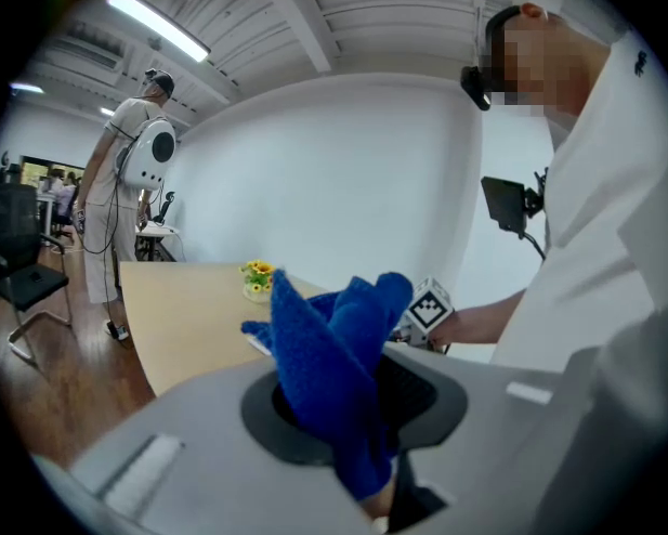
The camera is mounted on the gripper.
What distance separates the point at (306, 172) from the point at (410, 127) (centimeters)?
82.3 centimeters.
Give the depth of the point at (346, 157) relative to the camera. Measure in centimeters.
101.7 centimeters.
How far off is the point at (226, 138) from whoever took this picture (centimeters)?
156.1 centimeters.
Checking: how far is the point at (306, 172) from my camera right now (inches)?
44.9 inches.
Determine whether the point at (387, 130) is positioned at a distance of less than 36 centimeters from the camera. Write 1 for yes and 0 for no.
0
